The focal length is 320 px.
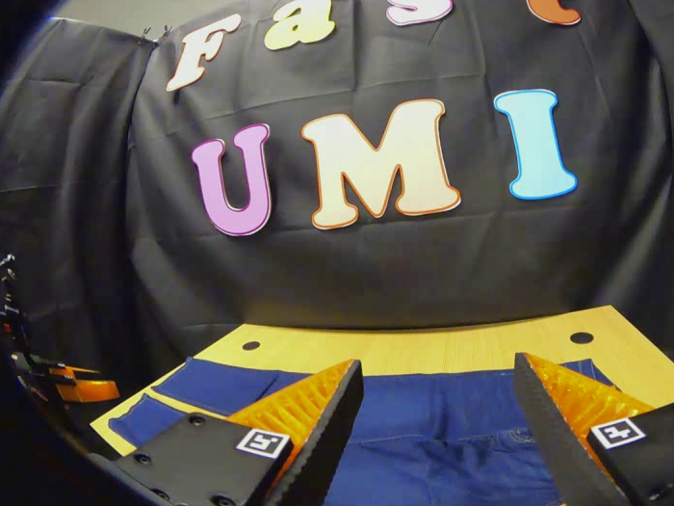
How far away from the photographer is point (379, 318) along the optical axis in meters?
0.81

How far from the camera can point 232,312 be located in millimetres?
966

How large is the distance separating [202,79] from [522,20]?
1.04 metres

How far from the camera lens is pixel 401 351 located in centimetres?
68.7

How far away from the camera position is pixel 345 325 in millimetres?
858

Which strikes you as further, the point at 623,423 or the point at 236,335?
the point at 236,335

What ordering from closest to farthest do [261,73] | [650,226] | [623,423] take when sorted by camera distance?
[623,423] → [650,226] → [261,73]

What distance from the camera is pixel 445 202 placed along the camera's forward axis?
67.9 cm

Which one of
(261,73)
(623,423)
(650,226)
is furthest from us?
(261,73)

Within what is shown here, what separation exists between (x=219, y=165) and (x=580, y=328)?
1074mm

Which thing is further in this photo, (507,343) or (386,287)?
(386,287)

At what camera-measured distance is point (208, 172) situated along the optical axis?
33.99 inches

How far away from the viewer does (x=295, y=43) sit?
76.0cm

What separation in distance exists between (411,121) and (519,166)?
29.4 centimetres

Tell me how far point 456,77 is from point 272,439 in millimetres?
857

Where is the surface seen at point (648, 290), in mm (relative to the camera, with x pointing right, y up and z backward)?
(866, -157, -551)

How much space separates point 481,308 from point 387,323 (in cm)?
25.2

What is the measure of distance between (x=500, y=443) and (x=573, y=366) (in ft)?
0.76

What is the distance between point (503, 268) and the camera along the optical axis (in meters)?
0.67

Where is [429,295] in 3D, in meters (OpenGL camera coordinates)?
(0.225, -0.122, -0.740)

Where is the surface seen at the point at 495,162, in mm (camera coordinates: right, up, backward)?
(363, 243, -631)

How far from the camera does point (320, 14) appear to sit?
0.72m

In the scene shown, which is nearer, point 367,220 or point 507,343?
point 507,343
